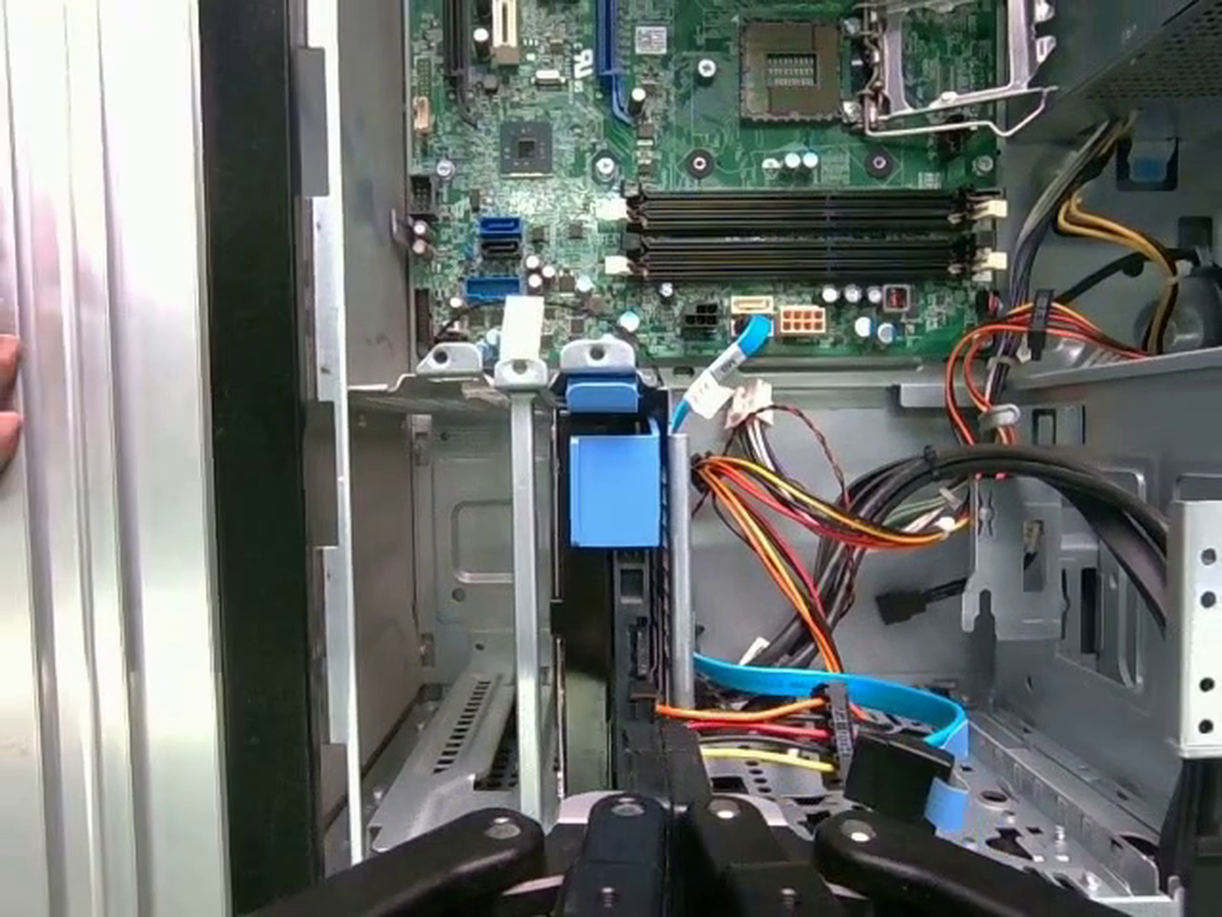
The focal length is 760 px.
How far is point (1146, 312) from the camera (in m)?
0.329
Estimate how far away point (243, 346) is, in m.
0.159
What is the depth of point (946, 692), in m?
0.338
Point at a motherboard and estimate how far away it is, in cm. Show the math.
Pixel: (659, 167)
Endpoints: (411, 181), (997, 181)
Span in pixels = 997 - 411 = 586 px
True span: about 24.6 cm
Depth = focal length * true span / span in pixels = 760 * 24.6 / 586 = 31.9 cm
